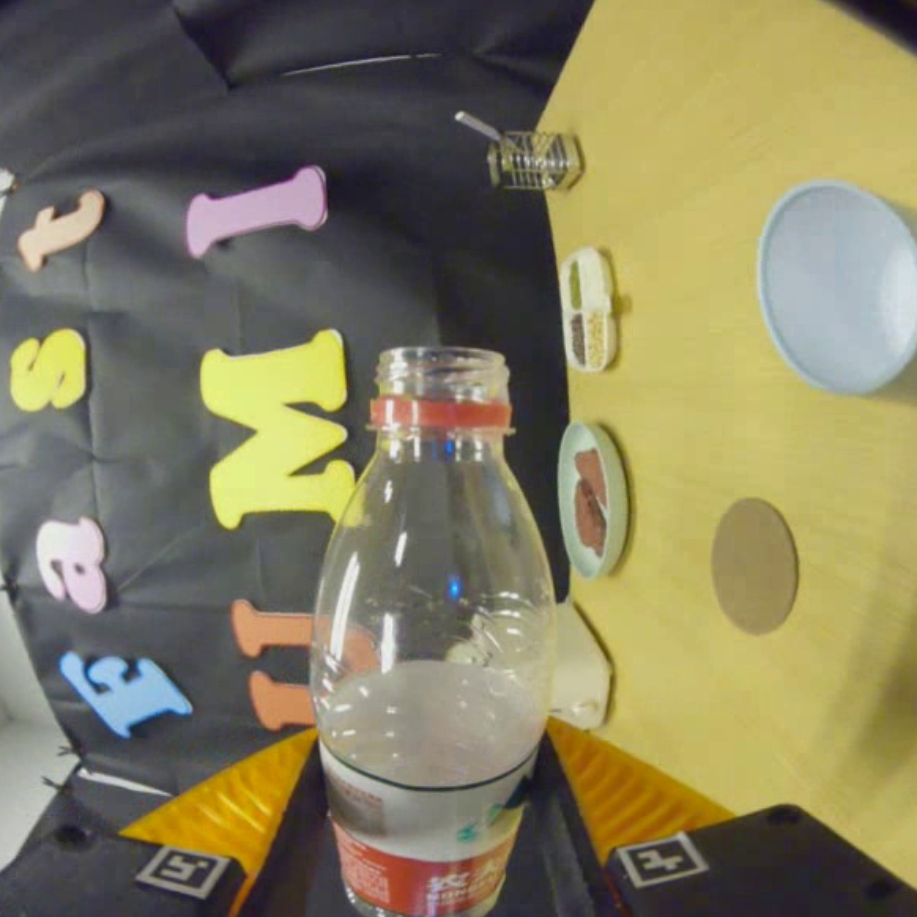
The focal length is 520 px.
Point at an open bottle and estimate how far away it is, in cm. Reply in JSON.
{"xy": [434, 643], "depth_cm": 10.0}
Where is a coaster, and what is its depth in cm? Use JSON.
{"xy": [755, 566], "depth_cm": 32.4}
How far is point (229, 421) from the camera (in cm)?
88.4
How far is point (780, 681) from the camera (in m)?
0.281
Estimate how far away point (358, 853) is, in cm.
11.5
